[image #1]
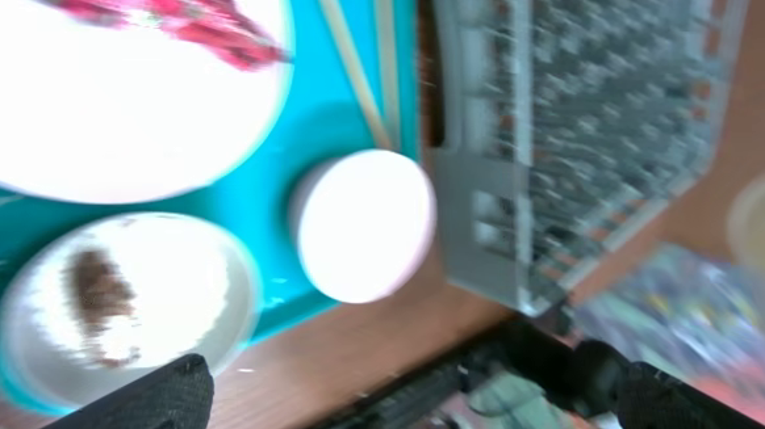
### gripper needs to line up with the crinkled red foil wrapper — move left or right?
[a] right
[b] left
[b]

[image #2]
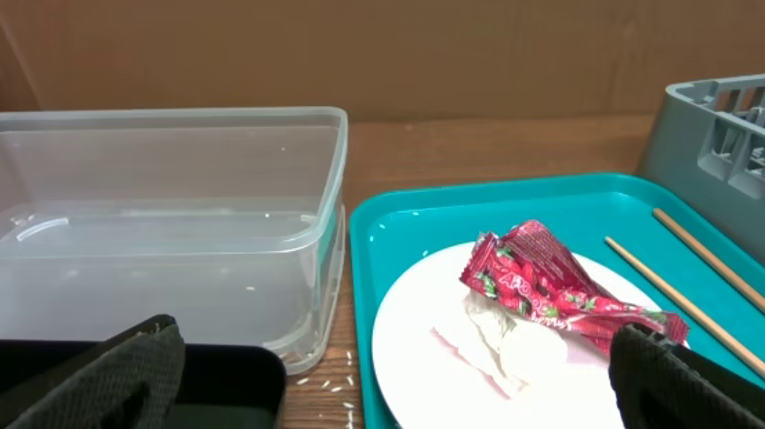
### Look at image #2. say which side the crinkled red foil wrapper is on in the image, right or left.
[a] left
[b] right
[b]

